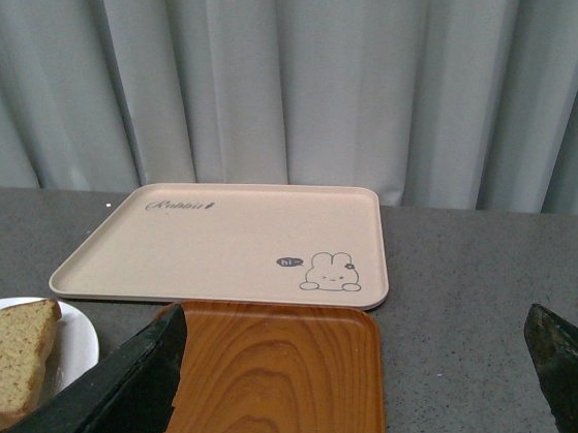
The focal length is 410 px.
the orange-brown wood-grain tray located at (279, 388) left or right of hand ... left
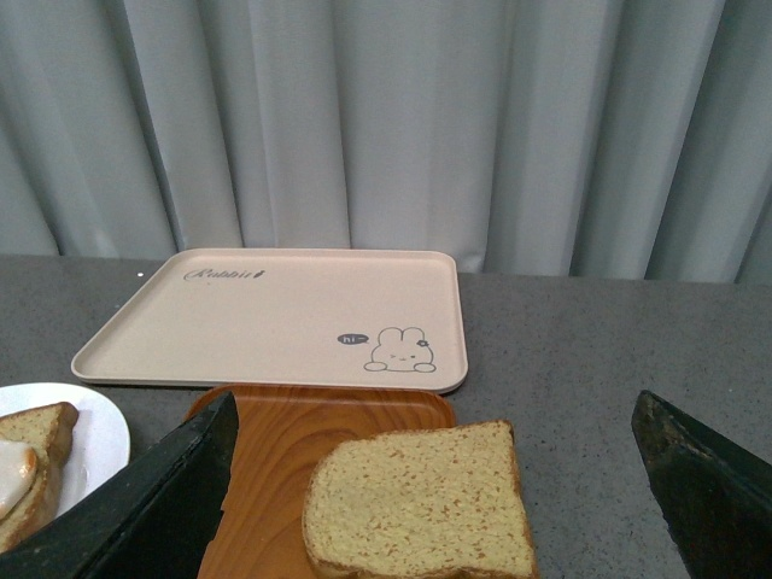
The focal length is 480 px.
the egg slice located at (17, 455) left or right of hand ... left
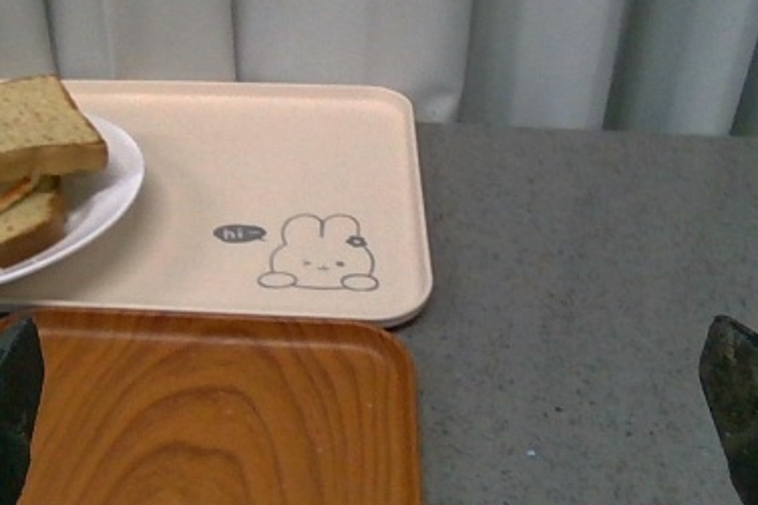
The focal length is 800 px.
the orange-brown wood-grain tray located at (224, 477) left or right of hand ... left
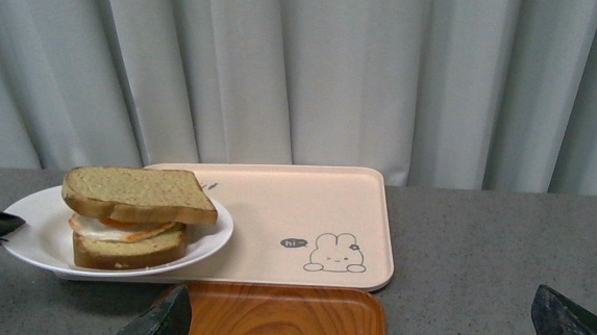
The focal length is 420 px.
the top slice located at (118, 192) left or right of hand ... left
